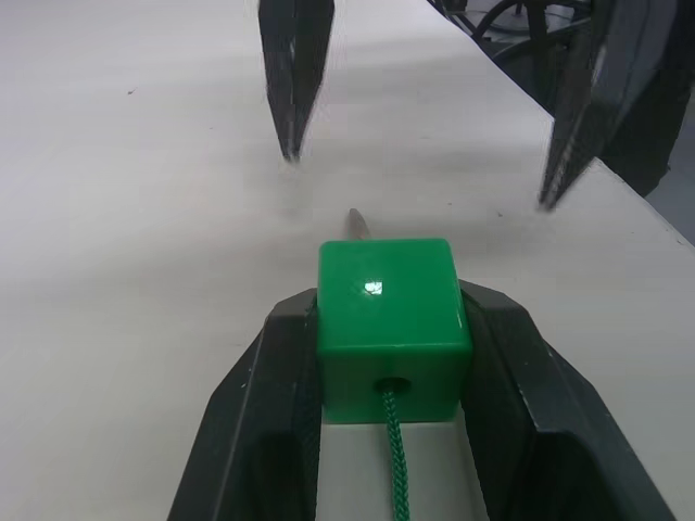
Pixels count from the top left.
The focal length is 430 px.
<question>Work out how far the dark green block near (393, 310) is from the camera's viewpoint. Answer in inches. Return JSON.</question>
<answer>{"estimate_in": 3.1}</answer>
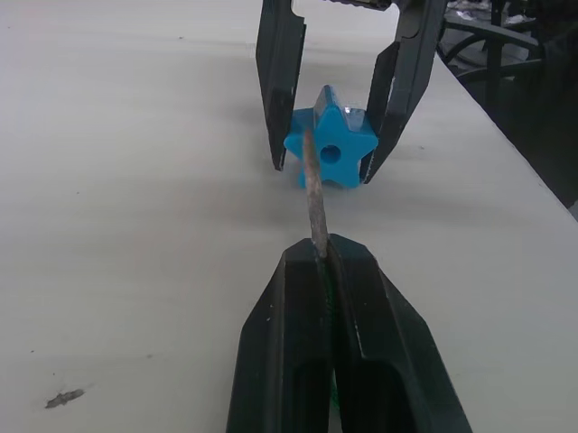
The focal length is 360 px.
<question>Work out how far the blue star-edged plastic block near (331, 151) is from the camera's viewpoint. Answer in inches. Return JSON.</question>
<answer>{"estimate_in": 5.2}</answer>
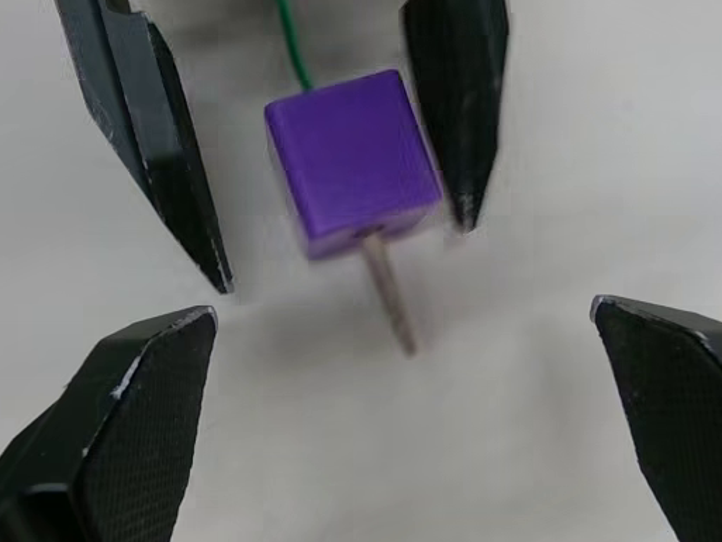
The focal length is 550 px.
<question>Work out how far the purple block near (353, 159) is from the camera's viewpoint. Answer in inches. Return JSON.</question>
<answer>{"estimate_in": 4.5}</answer>
